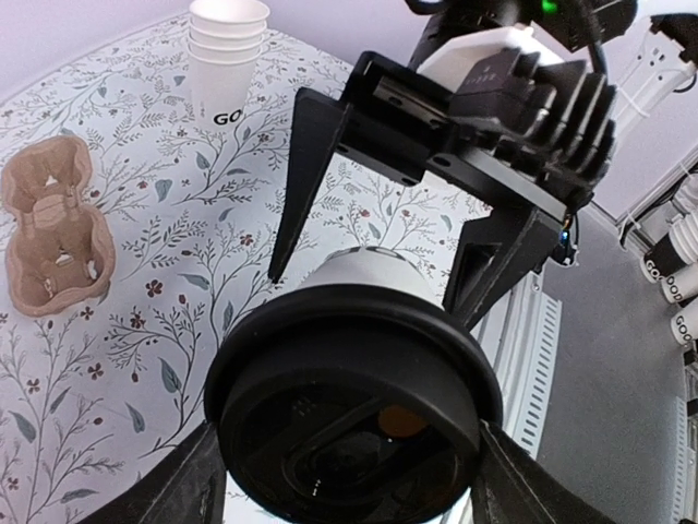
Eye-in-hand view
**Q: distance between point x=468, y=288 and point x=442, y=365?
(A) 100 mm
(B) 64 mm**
(A)

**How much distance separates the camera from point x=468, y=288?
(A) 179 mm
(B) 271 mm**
(A)

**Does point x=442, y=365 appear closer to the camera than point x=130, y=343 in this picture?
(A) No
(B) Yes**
(B)

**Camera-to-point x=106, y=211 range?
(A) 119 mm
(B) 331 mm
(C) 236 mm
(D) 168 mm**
(B)

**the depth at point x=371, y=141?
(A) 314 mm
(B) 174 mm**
(B)

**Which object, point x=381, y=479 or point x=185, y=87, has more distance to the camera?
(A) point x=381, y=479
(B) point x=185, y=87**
(B)

